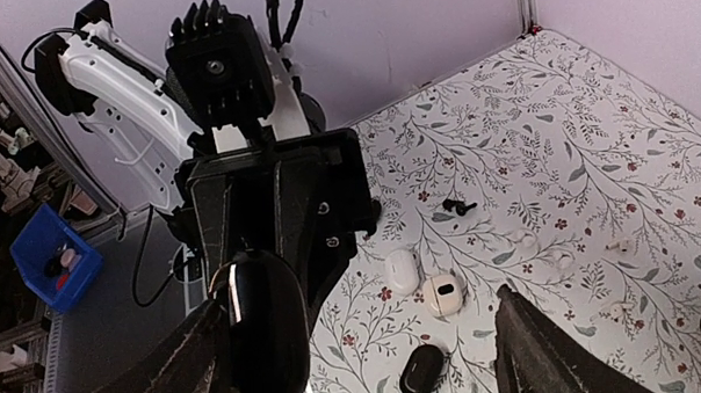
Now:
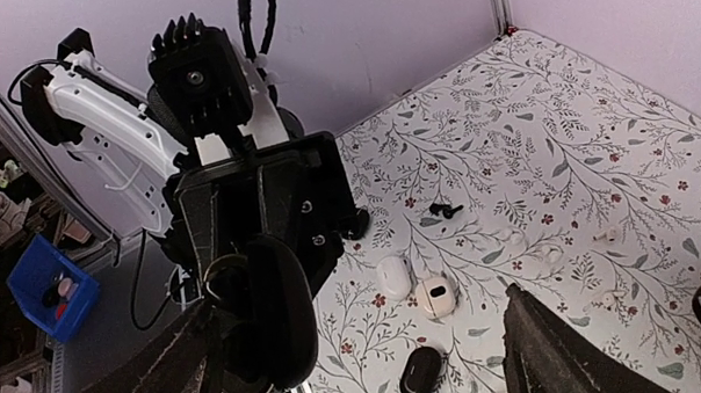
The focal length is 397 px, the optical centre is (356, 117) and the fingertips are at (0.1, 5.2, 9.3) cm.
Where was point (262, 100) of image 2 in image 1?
[285, 91]
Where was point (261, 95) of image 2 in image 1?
[284, 86]
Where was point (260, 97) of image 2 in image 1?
[283, 88]
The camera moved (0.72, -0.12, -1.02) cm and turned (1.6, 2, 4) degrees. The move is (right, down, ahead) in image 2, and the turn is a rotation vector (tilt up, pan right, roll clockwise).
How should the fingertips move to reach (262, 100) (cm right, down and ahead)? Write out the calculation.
Same point in image 1: (285, 91)
Lens distortion: small
Without the rotation = (285, 91) rotated by (-1.6, -2, -4) degrees = (269, 107)
Parallax in x = 269 - 262 = 7 px, too small to triangulate
Estimated depth ≈ 20.8 cm
Right of the camera = (x - centre x) × depth / focal length = (262 - 356) × 20.8 / 397 = -4.9 cm
Down from the camera = (y - centre y) × depth / focal length = (100 - 117) × 20.8 / 397 = -0.9 cm
From the fingertips = (right, down, depth) - fingertips = (-4.9, -0.9, 20.8) - (0.1, 5.2, 9.3) = (-5.0, -6.1, 11.5) cm
Between the fingers? no
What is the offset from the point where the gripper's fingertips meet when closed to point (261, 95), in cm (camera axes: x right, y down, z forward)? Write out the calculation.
Same point in image 1: (284, 86)
Lens distortion: small
Without the rotation = (284, 86) rotated by (-1.6, -2, -4) degrees = (268, 103)
Parallax in y = 103 - 95 = 8 px, too small to triangulate
Estimated depth ≈ 20.6 cm
Right of the camera = (x - centre x) × depth / focal length = (261 - 356) × 20.6 / 397 = -4.9 cm
Down from the camera = (y - centre y) × depth / focal length = (95 - 117) × 20.6 / 397 = -1.1 cm
From the fingertips = (right, down, depth) - fingertips = (-4.9, -1.1, 20.6) - (0.1, 5.2, 9.3) = (-5.0, -6.3, 11.3) cm
Between the fingers? no
